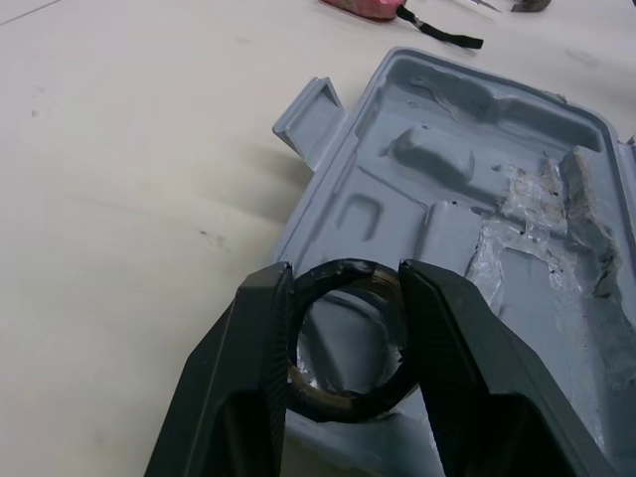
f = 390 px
i need the depth for the spot at column 243, row 220
[A] 6 in
[B] 11 in
A
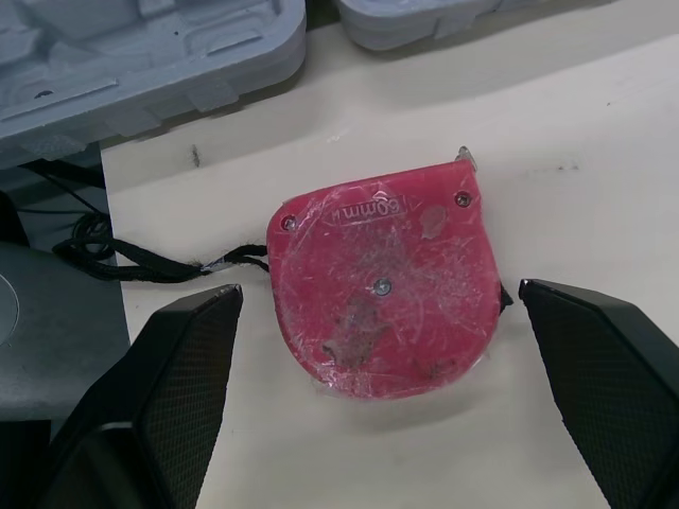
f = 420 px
i need the depth for the spot at column 37, row 139
[A] 3 in
[B] 5 in
B
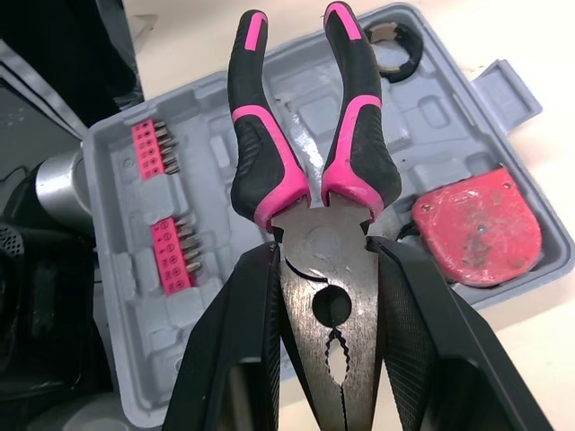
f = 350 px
i need the depth for the tape measure @ column 476, row 225
[A] 16 in
[B] 7 in
[C] 11 in
B
